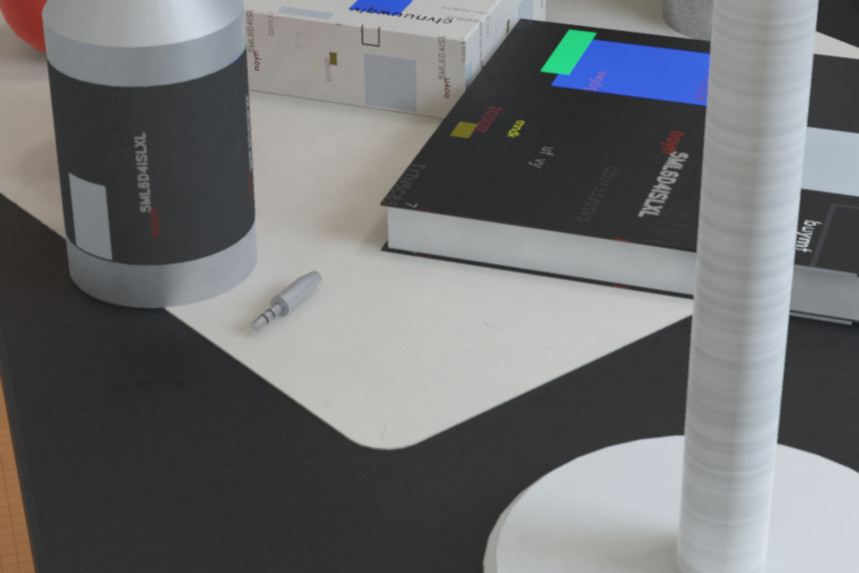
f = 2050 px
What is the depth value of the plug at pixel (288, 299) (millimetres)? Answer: 625 mm
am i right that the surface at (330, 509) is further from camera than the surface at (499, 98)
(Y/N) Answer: N
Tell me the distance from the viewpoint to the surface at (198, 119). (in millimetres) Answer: 606 mm
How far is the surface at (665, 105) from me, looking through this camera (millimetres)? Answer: 717 mm
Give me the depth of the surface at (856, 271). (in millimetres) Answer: 614 mm
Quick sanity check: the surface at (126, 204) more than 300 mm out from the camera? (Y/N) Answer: Y
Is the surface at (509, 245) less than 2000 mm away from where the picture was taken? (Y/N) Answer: Y
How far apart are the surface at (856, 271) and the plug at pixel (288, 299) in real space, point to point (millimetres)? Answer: 171 mm
